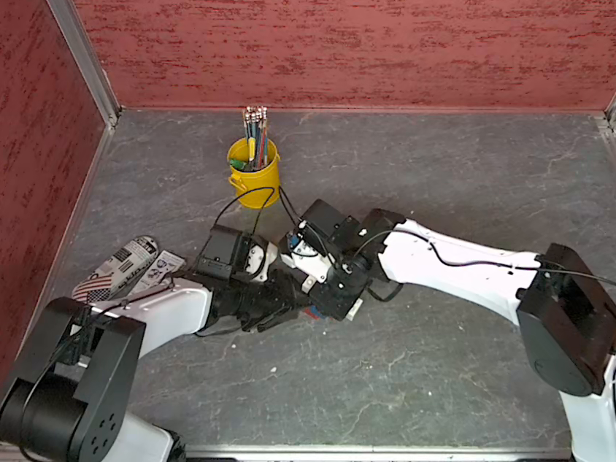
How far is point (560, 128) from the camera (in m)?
1.211
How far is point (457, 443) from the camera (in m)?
0.796
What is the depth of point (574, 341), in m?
0.503
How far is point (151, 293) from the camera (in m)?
0.588
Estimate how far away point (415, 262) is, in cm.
59.6
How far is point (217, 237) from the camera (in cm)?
76.0
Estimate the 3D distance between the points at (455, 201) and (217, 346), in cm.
53.1
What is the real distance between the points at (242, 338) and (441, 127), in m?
0.631
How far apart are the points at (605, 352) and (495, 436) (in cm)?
36.7
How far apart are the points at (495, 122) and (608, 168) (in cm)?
25.6
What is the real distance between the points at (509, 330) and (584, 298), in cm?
42.3
